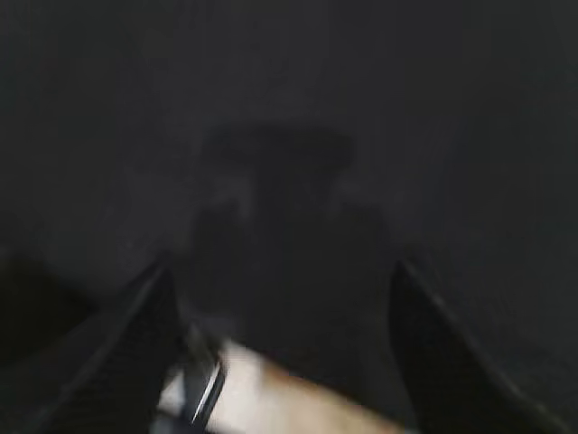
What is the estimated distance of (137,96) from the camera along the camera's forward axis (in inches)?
10.33
